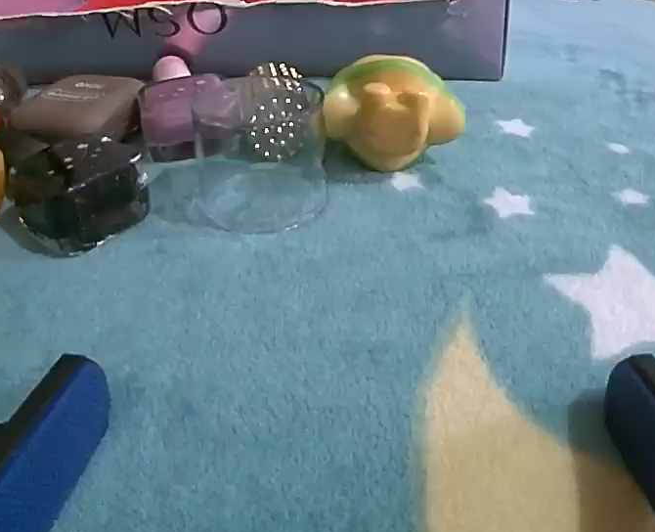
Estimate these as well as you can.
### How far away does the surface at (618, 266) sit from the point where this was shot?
147 mm

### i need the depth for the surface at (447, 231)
164 mm

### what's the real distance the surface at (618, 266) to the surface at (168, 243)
123 mm

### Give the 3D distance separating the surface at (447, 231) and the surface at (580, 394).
65 mm

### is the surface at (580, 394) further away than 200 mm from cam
No

